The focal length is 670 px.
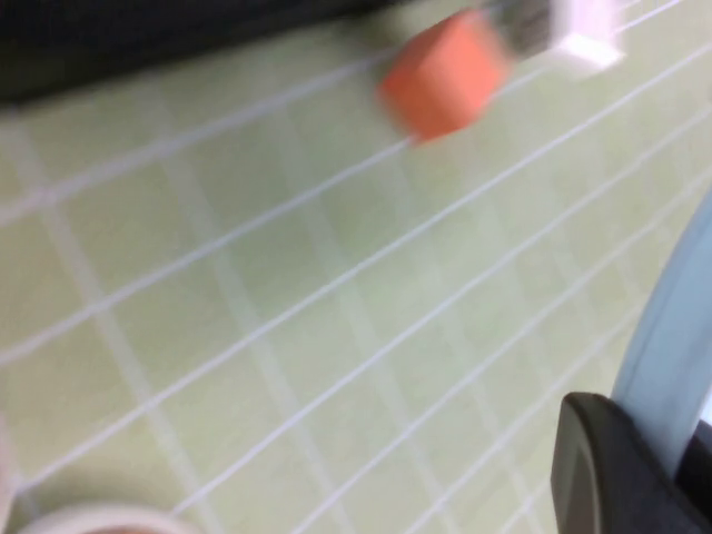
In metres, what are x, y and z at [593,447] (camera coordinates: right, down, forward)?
(0.033, 0.024, 0.093)

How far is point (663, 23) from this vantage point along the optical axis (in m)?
0.453

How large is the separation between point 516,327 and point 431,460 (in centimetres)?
8.7

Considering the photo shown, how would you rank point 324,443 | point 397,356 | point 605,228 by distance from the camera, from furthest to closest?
point 605,228
point 397,356
point 324,443

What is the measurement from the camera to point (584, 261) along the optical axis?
0.394 meters

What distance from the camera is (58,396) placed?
0.232 meters

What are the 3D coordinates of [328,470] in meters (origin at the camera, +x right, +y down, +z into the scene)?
(-0.010, 0.083, 0.289)

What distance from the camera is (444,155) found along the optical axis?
335 mm

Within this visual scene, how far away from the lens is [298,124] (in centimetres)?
28.7

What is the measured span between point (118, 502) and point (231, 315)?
7.8 centimetres

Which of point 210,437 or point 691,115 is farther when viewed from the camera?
point 691,115

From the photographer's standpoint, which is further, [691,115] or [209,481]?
[691,115]

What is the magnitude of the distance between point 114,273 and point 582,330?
26.5cm

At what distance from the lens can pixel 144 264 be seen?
0.249 meters

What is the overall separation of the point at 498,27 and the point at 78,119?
22.7cm

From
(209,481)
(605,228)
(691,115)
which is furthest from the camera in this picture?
(691,115)

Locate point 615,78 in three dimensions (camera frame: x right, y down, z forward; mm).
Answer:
(163, -123, 420)

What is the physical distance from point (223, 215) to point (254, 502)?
115 mm

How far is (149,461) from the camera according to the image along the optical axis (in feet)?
0.813

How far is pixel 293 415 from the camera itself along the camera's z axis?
28.1 cm

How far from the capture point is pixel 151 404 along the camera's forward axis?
0.817ft

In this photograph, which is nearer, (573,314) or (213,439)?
(213,439)

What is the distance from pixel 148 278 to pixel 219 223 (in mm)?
36
